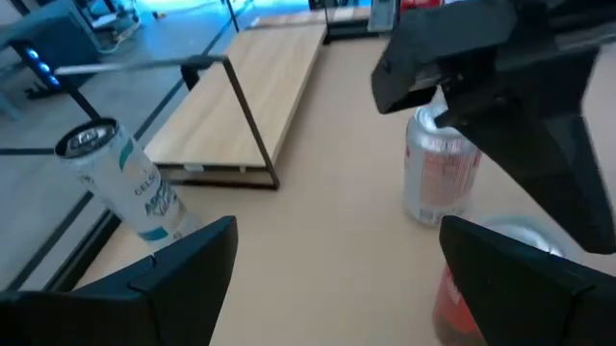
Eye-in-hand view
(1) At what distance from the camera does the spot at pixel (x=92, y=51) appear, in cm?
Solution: 296.3 cm
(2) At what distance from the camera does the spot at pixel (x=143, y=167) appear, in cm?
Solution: 29.1 cm
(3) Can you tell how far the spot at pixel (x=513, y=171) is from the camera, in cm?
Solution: 13.5 cm
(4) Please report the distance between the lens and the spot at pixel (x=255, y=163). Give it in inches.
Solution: 14.6 in
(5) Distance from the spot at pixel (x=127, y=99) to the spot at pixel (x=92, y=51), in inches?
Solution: 38.9 in
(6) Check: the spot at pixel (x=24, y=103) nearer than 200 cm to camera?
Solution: no
